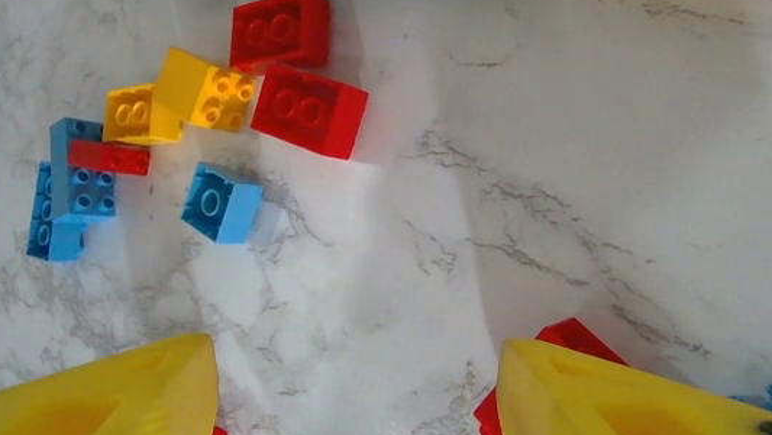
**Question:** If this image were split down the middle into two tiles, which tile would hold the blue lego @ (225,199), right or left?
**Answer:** left

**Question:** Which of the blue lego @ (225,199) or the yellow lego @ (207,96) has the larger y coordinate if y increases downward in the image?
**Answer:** the blue lego

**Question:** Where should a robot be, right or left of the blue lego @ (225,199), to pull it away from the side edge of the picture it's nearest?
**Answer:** right

